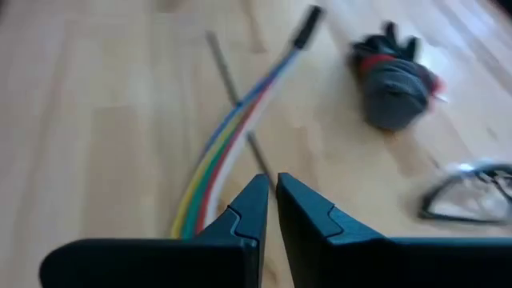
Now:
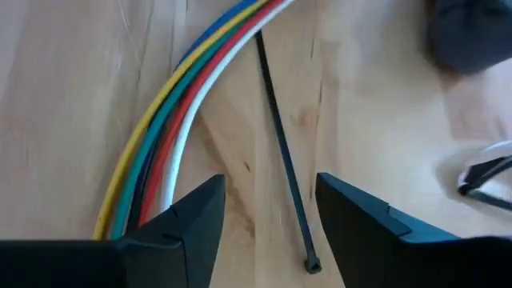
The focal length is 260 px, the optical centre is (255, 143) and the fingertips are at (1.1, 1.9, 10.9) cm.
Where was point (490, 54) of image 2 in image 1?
[404, 118]
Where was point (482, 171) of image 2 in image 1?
[430, 198]
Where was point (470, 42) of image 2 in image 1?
[391, 111]
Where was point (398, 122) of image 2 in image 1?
[362, 173]
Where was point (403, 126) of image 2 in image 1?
[366, 175]
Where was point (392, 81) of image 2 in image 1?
[350, 145]
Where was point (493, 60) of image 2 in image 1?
[406, 121]
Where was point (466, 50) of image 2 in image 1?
[391, 116]
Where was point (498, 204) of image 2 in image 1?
[451, 220]
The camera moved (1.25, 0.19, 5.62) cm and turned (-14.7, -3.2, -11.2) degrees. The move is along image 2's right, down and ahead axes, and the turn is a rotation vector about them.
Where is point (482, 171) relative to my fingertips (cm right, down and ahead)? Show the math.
In image 1: (430, 198)
Lens distortion: small
With the camera's turn undone = (430, 198) rotated by (14.7, 3.2, 11.2) degrees = (437, 166)
Shift in x = 437 - 482 = -45 px
Pixels from centre = 437 - 255 = 182 px
Depth = (focal length * move right - pixels from centre * move ahead) / shift = (260 * 1.25 - 182 * 5.62) / (-45) = (325 - 1022.84) / (-45) = -697.84 / (-45) = 15.5 cm
Right of the camera ~ 13.7 cm
Down from the camera ~ 1.7 cm
From the fingertips = (right, down, depth) - fingertips = (13.7, 1.7, 15.5) - (1.1, 1.9, 10.9) = (12.6, -0.2, 4.6) cm
If I closed now, would that point be between the fingertips? no
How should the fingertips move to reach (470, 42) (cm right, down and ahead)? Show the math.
In image 1: (391, 111)
Lens distortion: small
With the camera's turn undone = (391, 111) rotated by (14.7, 3.2, 11.2) degrees = (429, 70)
Shift in x = 429 - 470 = -41 px
Pixels from centre = 429 - 255 = 174 px
Depth = (focal length * move right - pixels from centre * move ahead) / shift = (260 * 1.25 - 174 * 5.62) / (-41) = (325 - 977.88) / (-41) = -652.88 / (-41) = 15.9 cm
Right of the camera ~ 13.3 cm
Down from the camera ~ -6.3 cm
From the fingertips = (right, down, depth) - fingertips = (13.3, -6.3, 15.9) - (1.1, 1.9, 10.9) = (12.2, -8.2, 5.0) cm
If I closed now, would that point be between the fingertips? no
